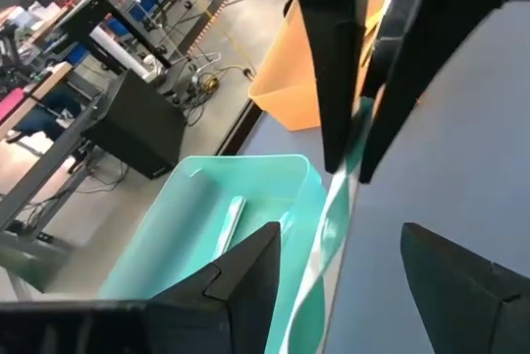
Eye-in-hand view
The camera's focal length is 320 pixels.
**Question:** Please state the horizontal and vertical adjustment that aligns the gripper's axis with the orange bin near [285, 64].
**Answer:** Left by 4.7 cm; up by 5.5 cm

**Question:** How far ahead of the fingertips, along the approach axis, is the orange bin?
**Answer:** About 33.9 cm

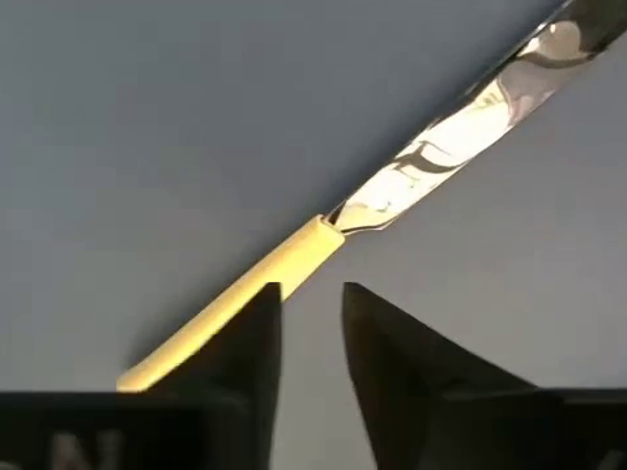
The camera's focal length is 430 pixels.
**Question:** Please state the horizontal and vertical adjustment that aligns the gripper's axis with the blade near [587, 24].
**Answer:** Right by 5.7 cm; up by 6.6 cm

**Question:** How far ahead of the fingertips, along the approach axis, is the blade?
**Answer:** About 0.8 cm

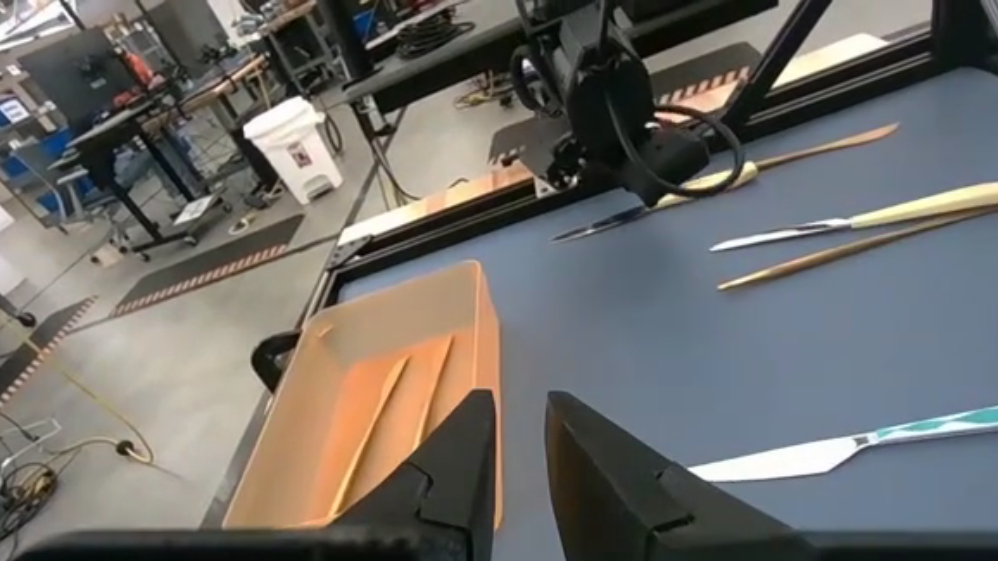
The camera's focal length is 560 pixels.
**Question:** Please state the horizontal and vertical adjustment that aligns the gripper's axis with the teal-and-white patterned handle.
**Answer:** Right by 24.7 cm; down by 10.0 cm

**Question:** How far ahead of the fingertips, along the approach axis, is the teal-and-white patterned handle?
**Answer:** About 16.2 cm

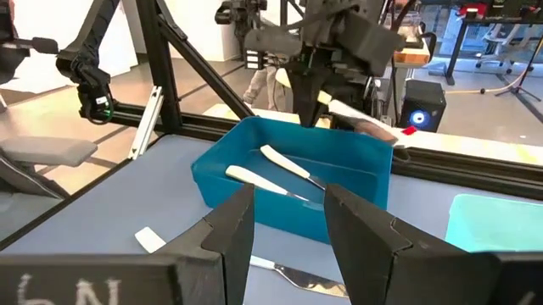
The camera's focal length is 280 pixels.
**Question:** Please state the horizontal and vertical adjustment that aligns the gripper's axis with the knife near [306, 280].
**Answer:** Right by 2.9 cm; down by 18.3 cm

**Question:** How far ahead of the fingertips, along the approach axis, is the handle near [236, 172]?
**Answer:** About 31.0 cm

